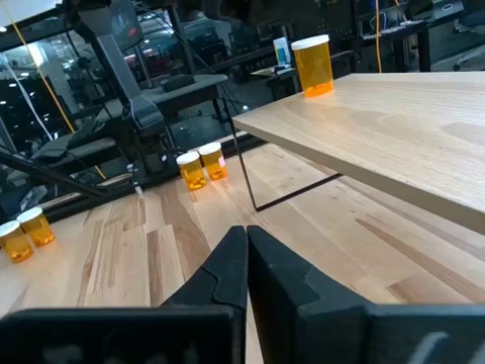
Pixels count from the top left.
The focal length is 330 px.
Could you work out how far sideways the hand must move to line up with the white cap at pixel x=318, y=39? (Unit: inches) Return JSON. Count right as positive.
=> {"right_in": 4}
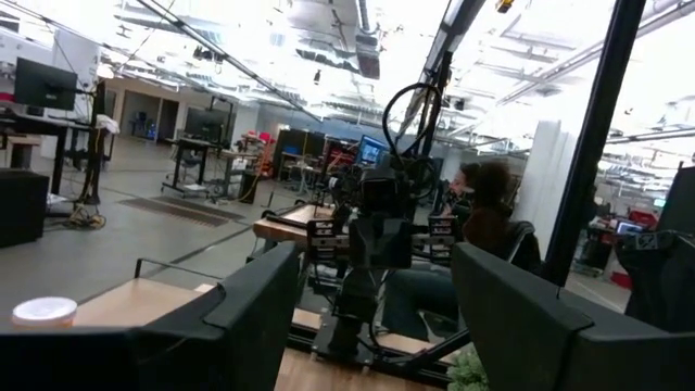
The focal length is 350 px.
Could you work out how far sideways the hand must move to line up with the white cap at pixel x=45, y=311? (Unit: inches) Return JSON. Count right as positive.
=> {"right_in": -12}
